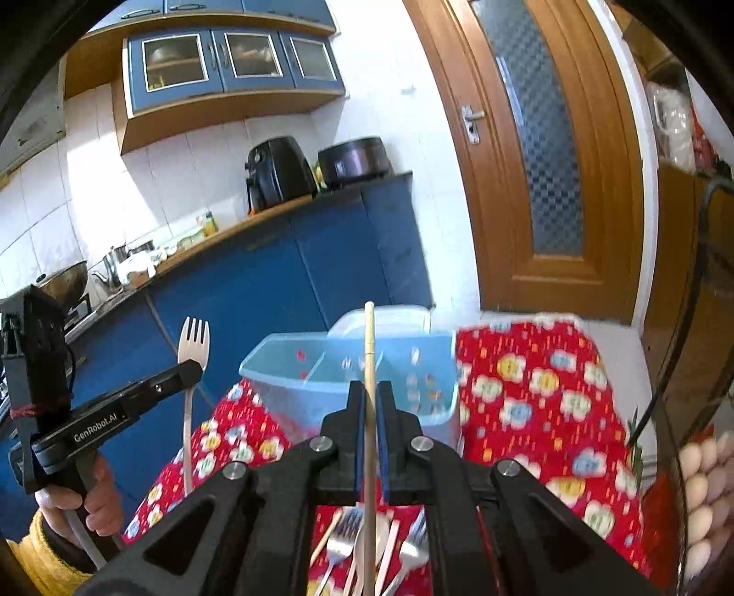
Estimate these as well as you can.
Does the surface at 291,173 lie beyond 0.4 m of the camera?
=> yes
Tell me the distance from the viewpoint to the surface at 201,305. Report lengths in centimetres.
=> 60.8 cm
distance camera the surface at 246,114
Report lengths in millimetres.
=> 979 mm
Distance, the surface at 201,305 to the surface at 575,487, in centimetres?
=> 76.2 cm
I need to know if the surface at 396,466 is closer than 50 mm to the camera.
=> no
